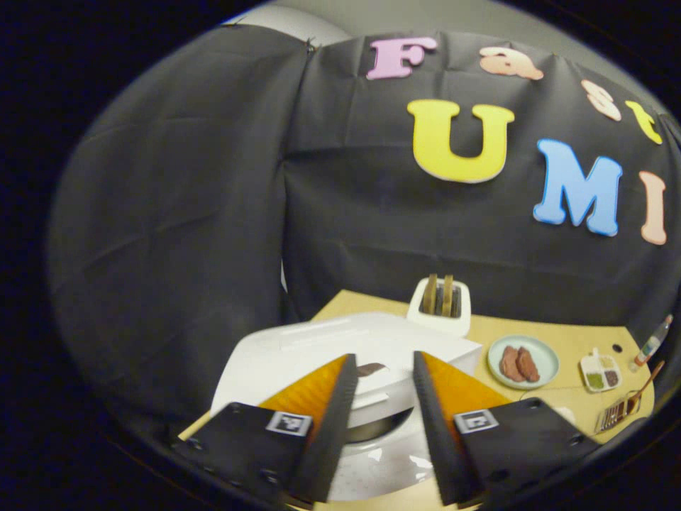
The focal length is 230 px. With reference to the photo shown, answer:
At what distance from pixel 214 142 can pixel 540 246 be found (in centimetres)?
114.9

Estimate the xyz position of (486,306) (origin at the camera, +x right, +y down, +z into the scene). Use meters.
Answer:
(0.515, 0.212, 0.666)

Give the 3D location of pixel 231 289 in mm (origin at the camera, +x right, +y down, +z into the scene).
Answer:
(-417, 142, 780)

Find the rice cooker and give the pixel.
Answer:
(313, 346)

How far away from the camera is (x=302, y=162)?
81.5 centimetres

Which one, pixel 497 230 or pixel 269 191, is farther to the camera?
pixel 269 191

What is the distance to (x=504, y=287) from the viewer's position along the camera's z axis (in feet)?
2.02

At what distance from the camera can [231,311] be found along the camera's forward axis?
0.79 meters

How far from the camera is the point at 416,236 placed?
2.346 feet

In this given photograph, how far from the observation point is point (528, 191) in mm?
485

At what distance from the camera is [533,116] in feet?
1.25

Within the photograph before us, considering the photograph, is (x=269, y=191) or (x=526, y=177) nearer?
(x=526, y=177)

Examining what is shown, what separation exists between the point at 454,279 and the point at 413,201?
0.33 m

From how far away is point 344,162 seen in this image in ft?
2.45

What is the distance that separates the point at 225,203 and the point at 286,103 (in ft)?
1.78

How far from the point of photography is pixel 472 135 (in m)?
0.53

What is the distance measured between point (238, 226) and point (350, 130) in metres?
0.56

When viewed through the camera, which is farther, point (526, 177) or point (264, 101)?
point (264, 101)
